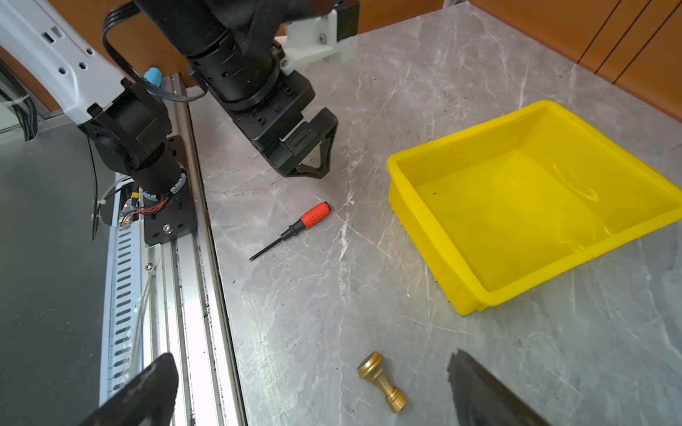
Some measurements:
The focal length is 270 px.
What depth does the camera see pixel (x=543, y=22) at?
0.619 m.

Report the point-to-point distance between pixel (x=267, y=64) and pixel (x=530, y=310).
0.348 m.

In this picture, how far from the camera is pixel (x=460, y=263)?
0.263 m.

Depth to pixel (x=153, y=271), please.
0.336 m.

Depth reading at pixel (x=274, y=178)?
0.417 m.

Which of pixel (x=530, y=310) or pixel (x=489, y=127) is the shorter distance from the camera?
Pixel (x=530, y=310).

